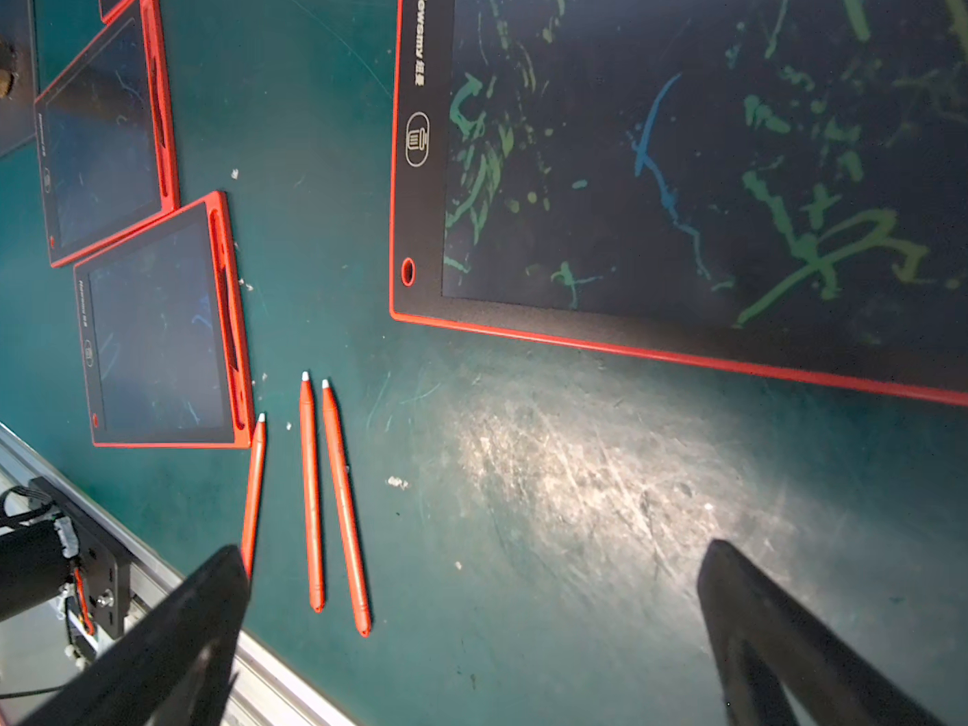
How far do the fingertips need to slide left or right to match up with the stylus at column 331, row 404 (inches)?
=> 2.7 inches left
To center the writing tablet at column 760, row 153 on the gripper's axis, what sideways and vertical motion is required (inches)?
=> 3.3 inches right / 2.6 inches up
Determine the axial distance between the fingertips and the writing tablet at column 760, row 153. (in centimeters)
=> ~7.7 centimeters
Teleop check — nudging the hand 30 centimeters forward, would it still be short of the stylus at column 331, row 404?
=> no
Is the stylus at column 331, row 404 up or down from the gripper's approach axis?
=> down
